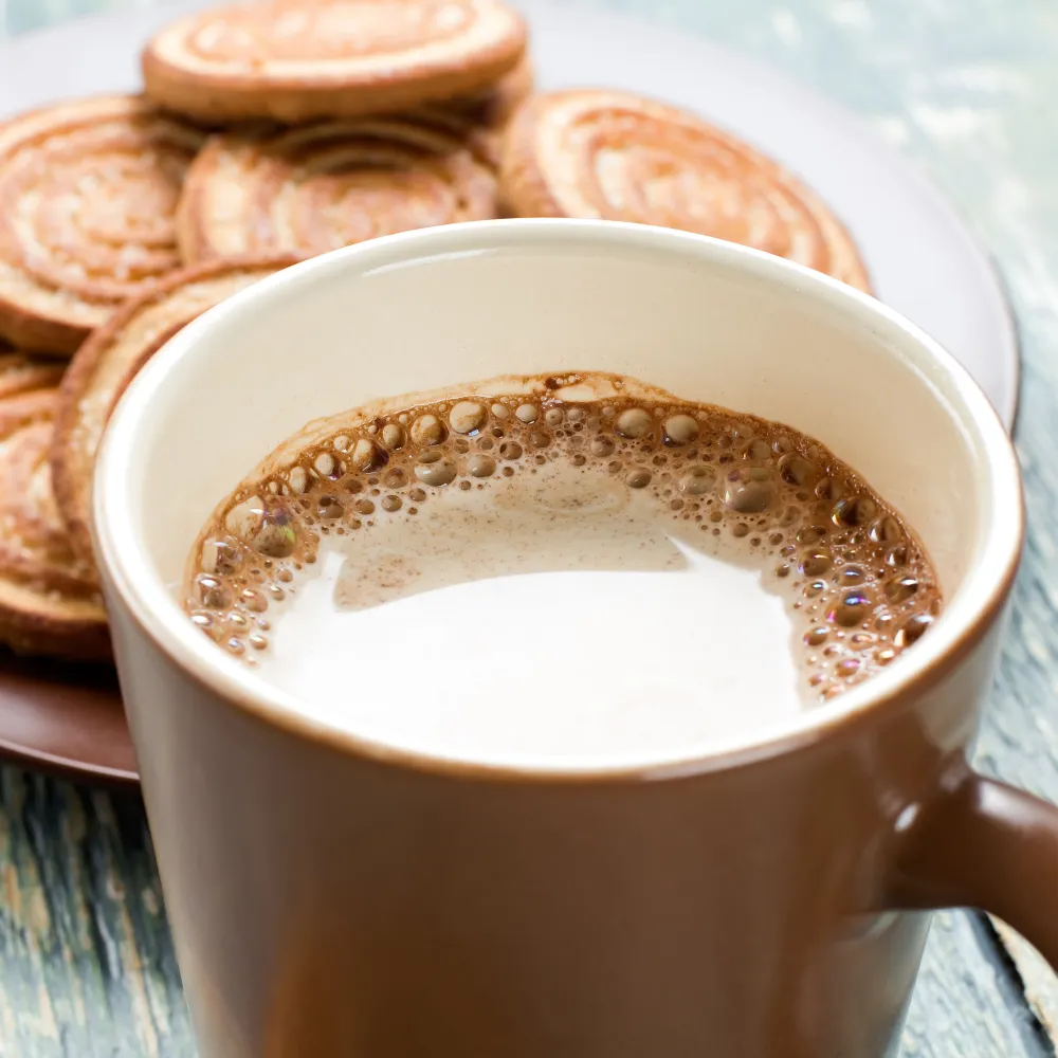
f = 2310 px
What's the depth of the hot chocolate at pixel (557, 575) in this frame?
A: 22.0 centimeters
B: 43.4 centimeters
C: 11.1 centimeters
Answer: A: 22.0 centimeters
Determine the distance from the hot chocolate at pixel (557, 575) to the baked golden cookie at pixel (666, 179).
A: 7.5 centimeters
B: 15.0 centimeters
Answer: B: 15.0 centimeters
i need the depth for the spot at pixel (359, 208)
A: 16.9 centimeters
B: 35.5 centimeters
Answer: B: 35.5 centimeters
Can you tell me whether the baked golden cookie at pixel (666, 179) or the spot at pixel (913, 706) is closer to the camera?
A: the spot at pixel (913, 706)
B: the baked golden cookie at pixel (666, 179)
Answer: A: the spot at pixel (913, 706)
